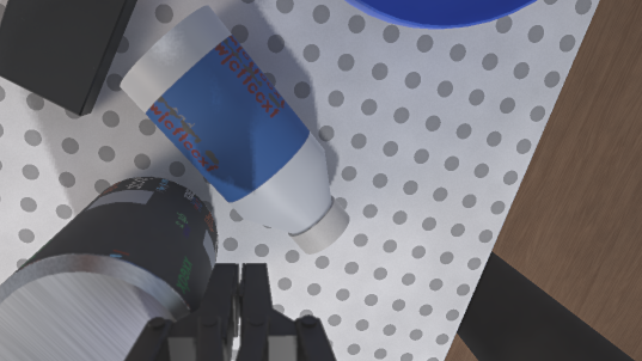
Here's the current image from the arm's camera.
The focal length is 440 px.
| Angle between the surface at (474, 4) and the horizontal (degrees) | 59 |
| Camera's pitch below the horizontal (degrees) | 73 |
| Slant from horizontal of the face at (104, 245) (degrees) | 90 |
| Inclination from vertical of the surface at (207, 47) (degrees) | 54 |
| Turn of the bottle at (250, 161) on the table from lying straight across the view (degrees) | 52 |
